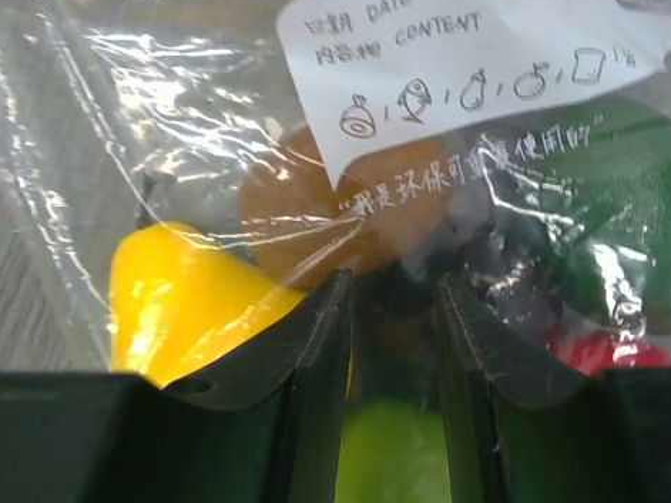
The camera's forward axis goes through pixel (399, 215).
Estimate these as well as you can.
(1) vector from the fingertips to the white label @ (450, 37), camera axes (x right, y down, z forward), in inches?
Solution: [0.7, -2.7, 0.4]
